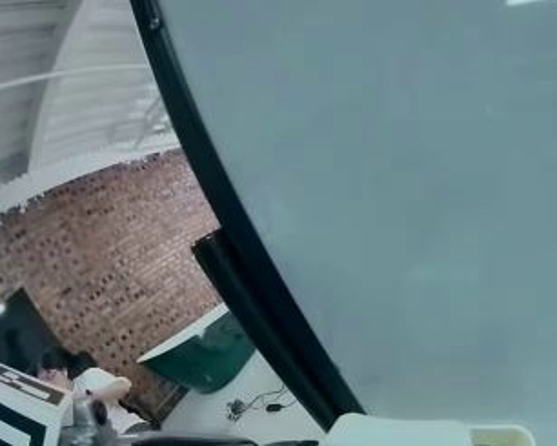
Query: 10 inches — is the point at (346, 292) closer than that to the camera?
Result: Yes
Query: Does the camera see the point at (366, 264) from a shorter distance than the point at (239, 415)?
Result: Yes
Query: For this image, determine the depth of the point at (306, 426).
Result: Approximately 52.7 inches
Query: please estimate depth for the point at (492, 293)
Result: Approximately 3.4 inches
